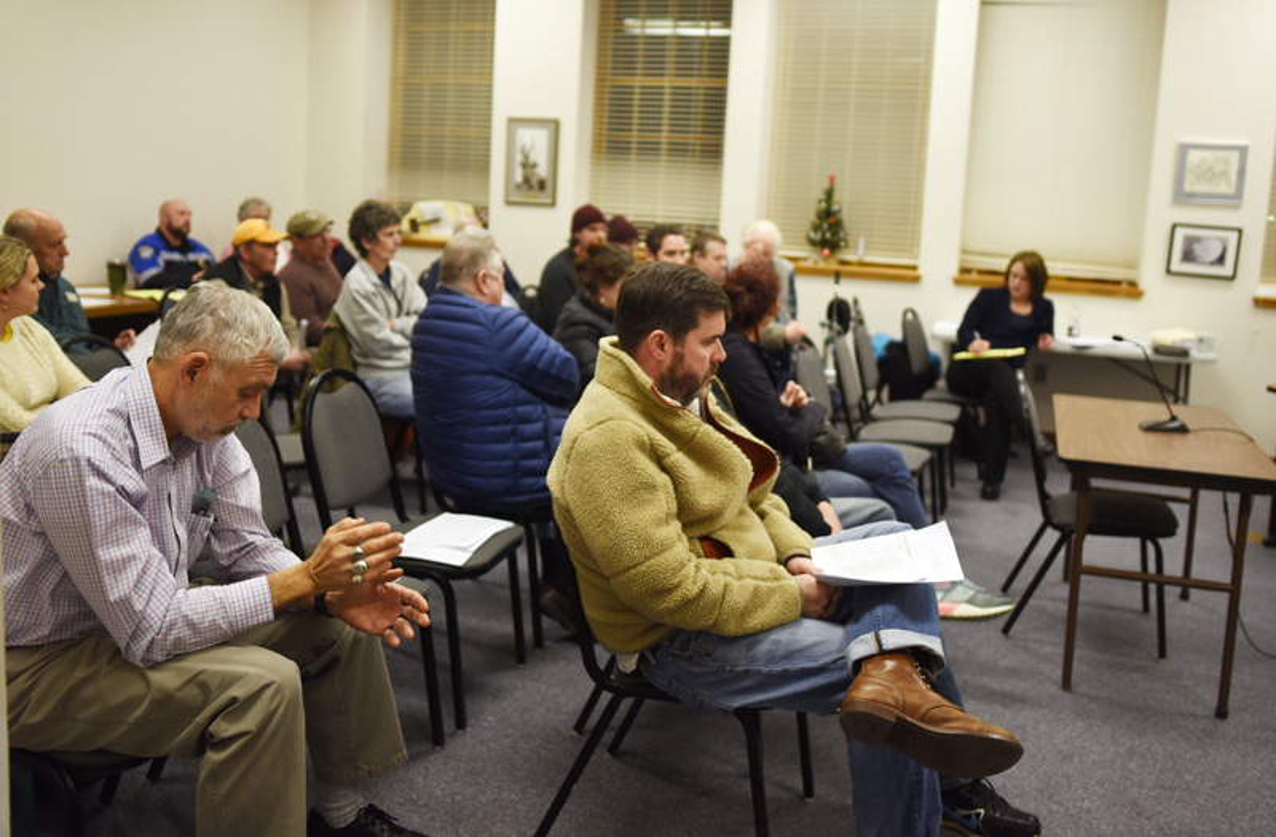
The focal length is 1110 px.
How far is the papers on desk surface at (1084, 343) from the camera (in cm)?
635.2
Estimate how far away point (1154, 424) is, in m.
3.602
